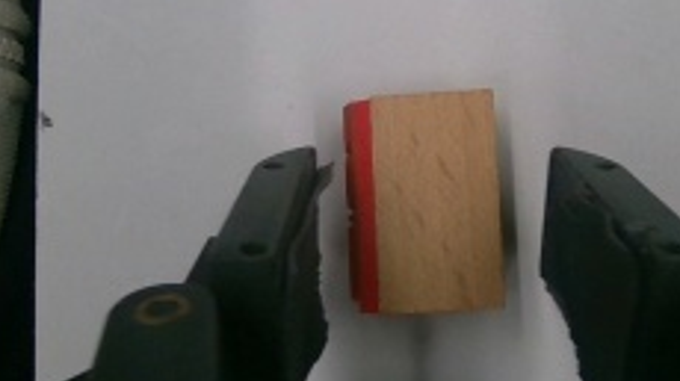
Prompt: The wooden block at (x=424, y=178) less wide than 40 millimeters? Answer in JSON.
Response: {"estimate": true}

